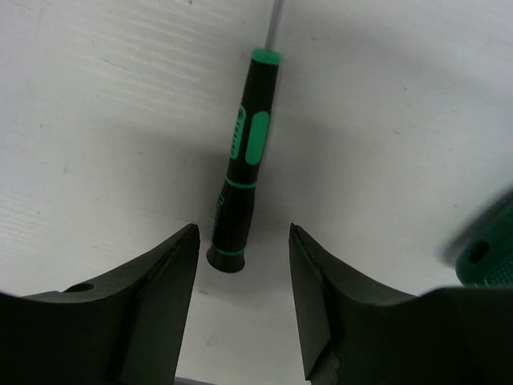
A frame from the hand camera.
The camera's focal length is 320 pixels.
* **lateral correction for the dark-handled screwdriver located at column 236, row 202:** Left by 0.002 meters.
